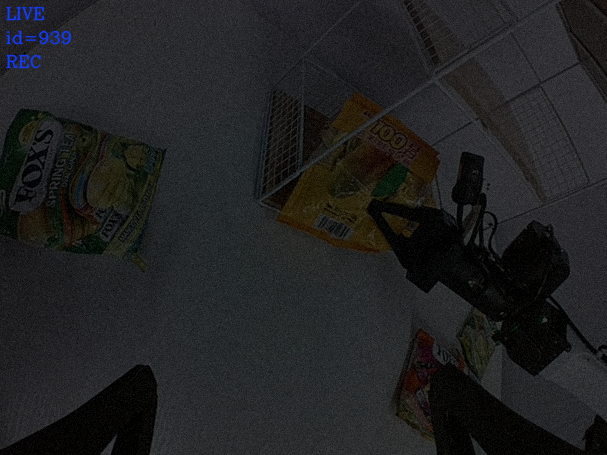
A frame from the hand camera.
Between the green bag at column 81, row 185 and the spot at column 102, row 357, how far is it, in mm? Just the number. 145
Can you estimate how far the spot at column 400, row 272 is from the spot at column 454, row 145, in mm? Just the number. 404
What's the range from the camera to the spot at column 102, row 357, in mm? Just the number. 222
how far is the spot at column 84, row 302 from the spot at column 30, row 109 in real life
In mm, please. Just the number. 199
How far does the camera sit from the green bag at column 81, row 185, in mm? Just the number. 226
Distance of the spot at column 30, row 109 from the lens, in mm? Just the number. 233
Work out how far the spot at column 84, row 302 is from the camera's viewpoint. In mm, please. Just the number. 229
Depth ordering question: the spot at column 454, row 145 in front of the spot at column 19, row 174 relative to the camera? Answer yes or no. No
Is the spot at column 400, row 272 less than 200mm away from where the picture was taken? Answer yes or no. No
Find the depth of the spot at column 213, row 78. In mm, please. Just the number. 399
